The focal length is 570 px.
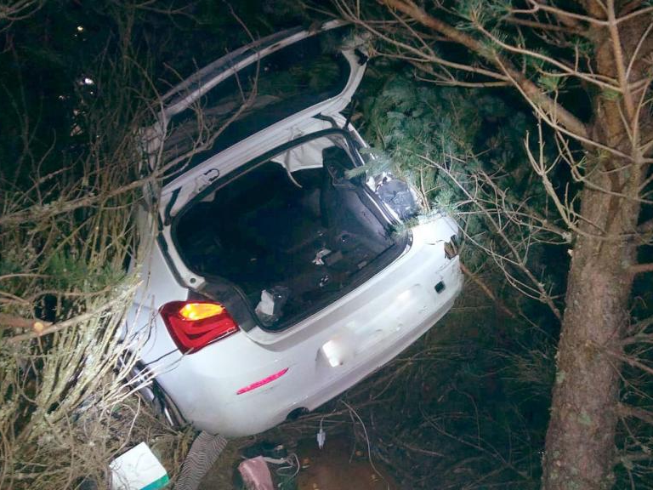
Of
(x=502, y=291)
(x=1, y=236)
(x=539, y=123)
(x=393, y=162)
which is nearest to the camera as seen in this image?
(x=539, y=123)

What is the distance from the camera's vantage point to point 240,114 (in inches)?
155

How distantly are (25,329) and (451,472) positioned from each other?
2.94 meters

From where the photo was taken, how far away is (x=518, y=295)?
15.1 ft

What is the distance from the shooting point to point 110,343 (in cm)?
328

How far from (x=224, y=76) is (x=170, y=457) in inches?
103

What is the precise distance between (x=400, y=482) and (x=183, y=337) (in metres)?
1.93

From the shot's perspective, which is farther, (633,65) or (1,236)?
(1,236)

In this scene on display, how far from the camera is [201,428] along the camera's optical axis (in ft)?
11.4

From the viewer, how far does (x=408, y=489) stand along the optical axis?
3.98 m

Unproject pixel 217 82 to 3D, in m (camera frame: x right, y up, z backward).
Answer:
(-0.76, 1.13, -4.00)

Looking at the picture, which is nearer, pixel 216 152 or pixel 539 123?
pixel 539 123

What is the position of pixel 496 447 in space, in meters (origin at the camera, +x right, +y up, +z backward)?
(1.25, -1.50, -4.19)

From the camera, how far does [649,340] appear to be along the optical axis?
120 inches

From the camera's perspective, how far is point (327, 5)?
4.36m

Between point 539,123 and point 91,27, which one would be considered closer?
point 539,123

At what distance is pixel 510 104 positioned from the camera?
4311mm

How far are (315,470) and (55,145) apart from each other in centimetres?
314

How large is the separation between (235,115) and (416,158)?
1.22 meters

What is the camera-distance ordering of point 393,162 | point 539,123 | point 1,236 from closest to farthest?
point 539,123 → point 1,236 → point 393,162

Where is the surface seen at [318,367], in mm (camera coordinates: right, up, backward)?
(-47, -728, -3411)

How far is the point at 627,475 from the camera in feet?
12.8

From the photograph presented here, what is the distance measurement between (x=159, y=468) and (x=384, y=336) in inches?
62.3
